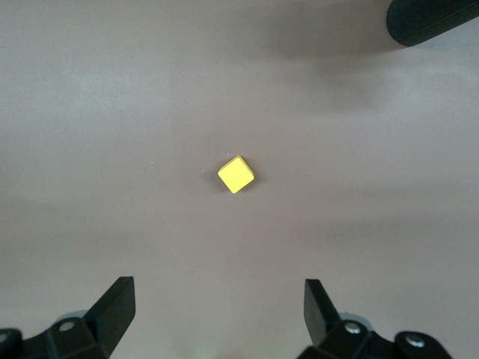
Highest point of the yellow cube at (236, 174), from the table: 0.051 m
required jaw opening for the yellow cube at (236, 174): 0.053 m
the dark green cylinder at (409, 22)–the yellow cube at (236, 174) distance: 0.375 m
